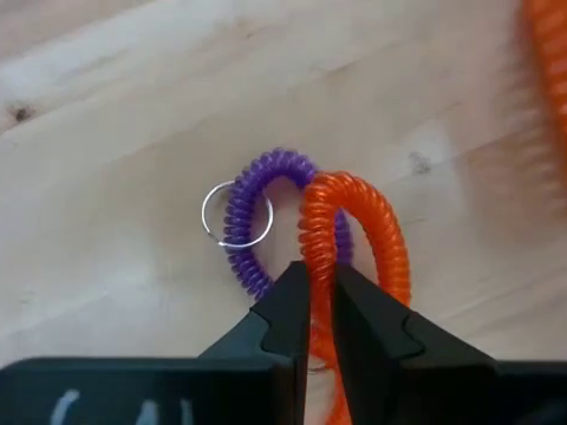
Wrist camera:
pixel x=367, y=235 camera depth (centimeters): 12.6
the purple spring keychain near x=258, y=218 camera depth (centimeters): 13.9
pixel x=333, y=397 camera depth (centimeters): 14.8
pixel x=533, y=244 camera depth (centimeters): 14.3
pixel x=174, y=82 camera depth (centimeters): 13.4
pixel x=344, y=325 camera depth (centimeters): 8.6
